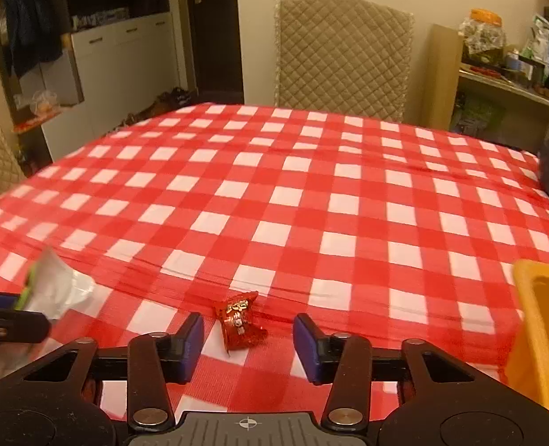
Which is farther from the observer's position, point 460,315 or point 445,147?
point 445,147

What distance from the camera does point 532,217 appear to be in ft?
0.944

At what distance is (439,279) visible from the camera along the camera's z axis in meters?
0.226

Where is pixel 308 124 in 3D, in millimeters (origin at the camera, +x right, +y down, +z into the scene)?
(49, -138, 455)

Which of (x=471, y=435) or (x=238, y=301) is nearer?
(x=471, y=435)

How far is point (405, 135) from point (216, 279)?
1.138ft

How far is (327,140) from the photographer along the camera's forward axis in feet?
1.355

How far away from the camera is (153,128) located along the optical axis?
0.458m

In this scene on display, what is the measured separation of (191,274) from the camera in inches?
9.05

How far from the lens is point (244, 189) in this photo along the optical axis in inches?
12.53

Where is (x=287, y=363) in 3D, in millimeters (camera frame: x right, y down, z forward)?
(8, 79, 177)

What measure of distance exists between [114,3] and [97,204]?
257.7 cm

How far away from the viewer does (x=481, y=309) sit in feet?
0.660

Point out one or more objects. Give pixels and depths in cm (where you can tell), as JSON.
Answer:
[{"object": "packet", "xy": [57, 289]}, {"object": "small red wrapped candy", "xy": [242, 320], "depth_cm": 19.1}]

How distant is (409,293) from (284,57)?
93.6 cm

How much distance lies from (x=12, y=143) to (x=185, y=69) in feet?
5.633

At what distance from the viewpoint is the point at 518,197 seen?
0.316m

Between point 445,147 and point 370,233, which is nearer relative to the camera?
point 370,233
